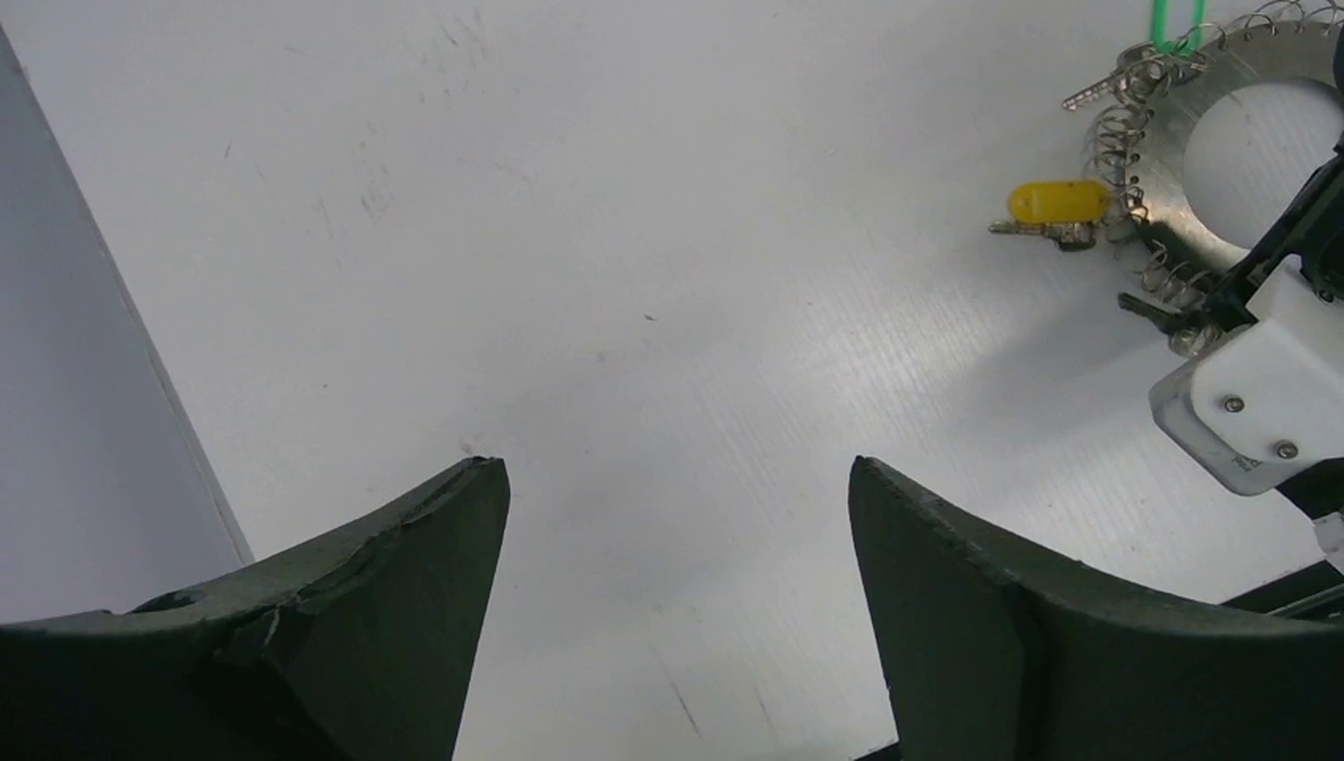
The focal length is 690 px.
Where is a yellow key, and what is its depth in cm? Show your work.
Location: (1043, 202)
Opposite edges: (1010, 202), (1108, 202)
Apparent size = 1108 − 1010 = 98 px
Actual size ≈ 5.0 cm
Depth = focal length × actual size ÷ apparent size = 690 × 5.0 ÷ 98 = 35.2 cm
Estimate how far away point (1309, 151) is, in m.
0.344
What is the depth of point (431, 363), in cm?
42.0
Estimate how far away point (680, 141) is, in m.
0.394
